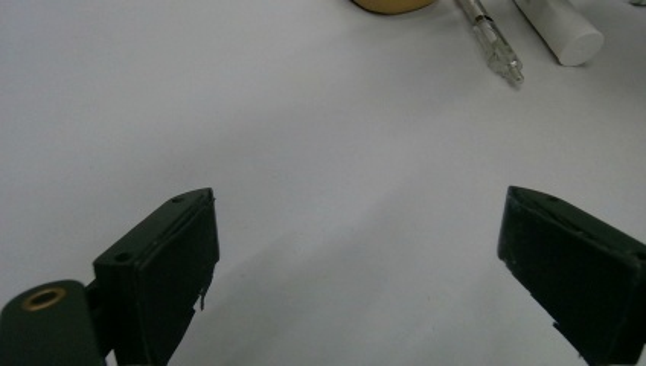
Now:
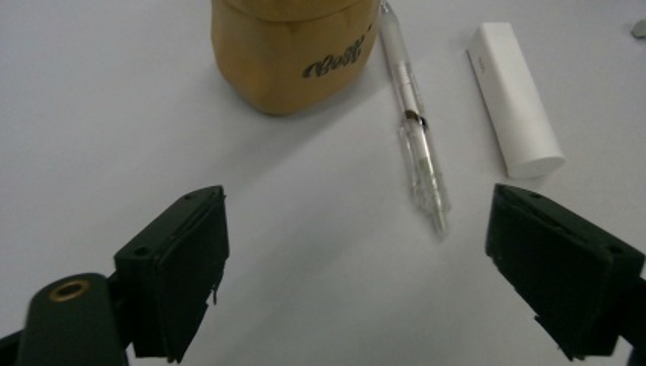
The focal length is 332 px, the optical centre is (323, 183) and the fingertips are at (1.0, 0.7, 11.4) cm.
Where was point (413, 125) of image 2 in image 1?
[482, 22]
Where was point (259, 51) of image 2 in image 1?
out of view
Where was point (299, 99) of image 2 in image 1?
out of view
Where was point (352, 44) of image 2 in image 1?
out of view
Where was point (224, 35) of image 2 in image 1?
out of view
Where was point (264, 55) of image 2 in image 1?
out of view
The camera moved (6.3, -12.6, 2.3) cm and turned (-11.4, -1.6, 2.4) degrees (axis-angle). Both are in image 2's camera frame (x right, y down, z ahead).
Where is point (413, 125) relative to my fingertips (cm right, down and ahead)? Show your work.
Match in image 1: (482, 22)
Lens distortion: small
Corrected for the turn = (482, 22) rotated by (11.4, 1.6, -2.4) degrees = (507, -81)
Shift in y = -81 - 125 = -206 px
Pixels from centre = -81 - 183 = -264 px
Depth = (focal length × move down - pixels from centre × move ahead) / shift = (332 × (-12.6) - (-264) × 2.3) / (-206) = (-4183.2 - (-607.2)) / (-206) = -3576 / (-206) = 17.4 cm
Right of the camera = (x - centre x) × depth / focal length = (413 - 323) × 17.4 / 332 = 4.7 cm
Down from the camera = (y - centre y) × depth / focal length = (125 - 183) × 17.4 / 332 = -3.0 cm
From the fingertips = (right, down, depth) - fingertips = (4.7, -3.0, 17.4) - (1.0, 0.7, 11.4) = (3.7, -3.7, 6.0) cm
Is that point where the fingertips would close? no
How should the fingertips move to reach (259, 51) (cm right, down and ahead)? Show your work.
Match in image 1: out of view, so can't triangulate
Depth ≈ 13.7 cm
Right of the camera = (x - centre x) × depth / focal length = (259 - 323) × 13.7 / 332 = -2.6 cm
Down from the camera = (y - centre y) × depth / focal length = (51 - 183) × 13.7 / 332 = -5.4 cm
From the fingertips = (right, down, depth) - fingertips = (-2.6, -5.4, 13.7) - (1.0, 0.7, 11.4) = (-3.6, -6.1, 2.3) cm
Is that point where the fingertips would close? no
